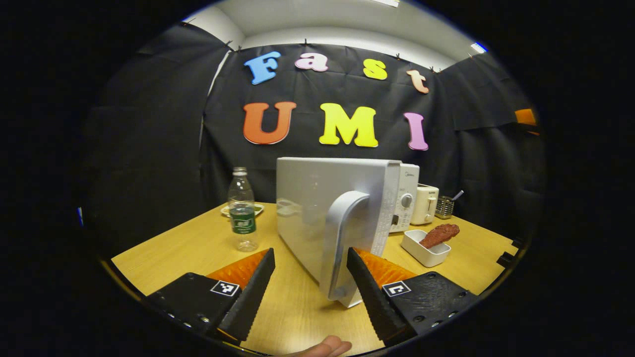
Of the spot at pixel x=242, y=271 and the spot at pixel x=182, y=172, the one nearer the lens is the spot at pixel x=242, y=271.
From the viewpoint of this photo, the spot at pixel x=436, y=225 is 46.3 centimeters away.
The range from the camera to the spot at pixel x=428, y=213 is 47.4 centimeters.
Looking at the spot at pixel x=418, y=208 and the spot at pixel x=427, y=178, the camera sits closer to the spot at pixel x=418, y=208.
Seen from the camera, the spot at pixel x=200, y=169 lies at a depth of 72.8 centimeters.
